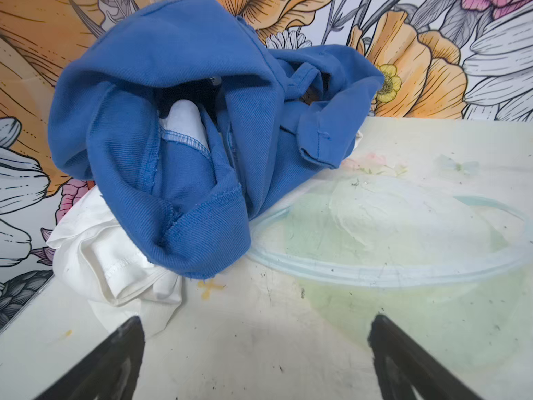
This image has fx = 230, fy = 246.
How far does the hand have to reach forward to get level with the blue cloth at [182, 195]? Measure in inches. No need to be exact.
3
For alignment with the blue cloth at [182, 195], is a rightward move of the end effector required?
No.
